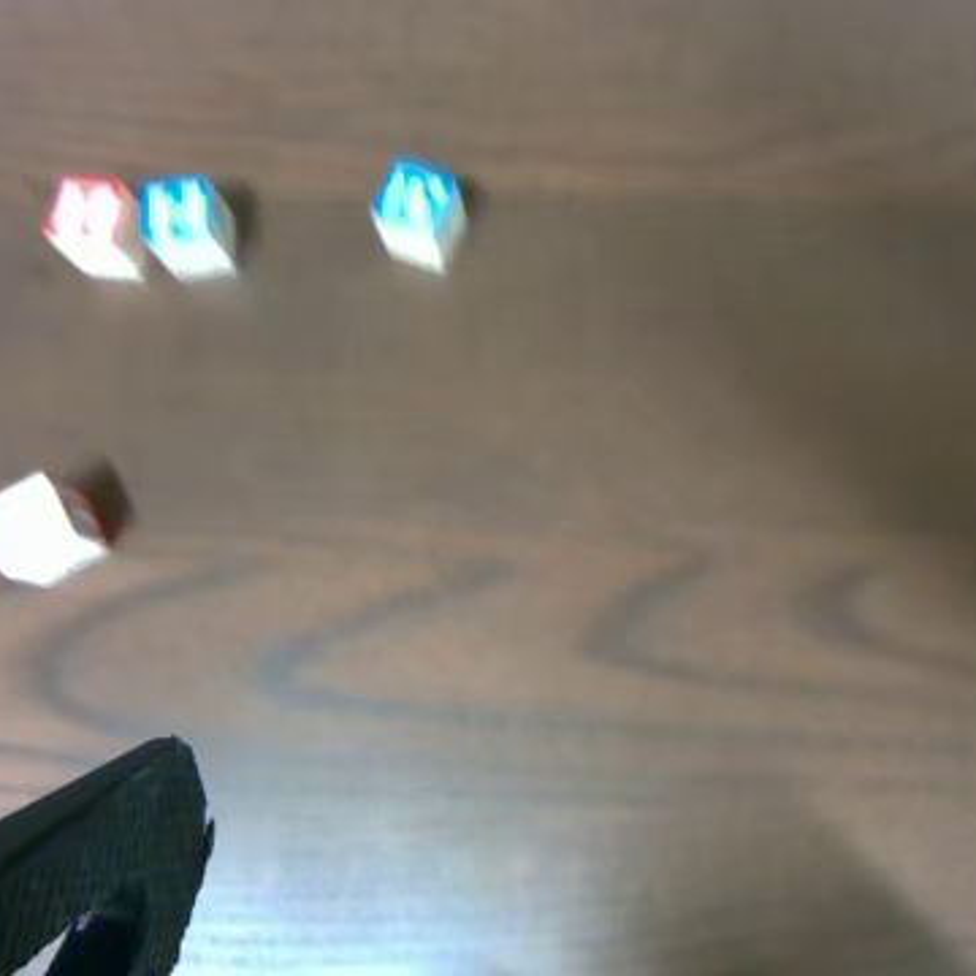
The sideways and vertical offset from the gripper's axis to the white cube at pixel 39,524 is 0.234 meters to the left and 0.089 meters down.
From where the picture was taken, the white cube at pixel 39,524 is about 0.351 meters away.
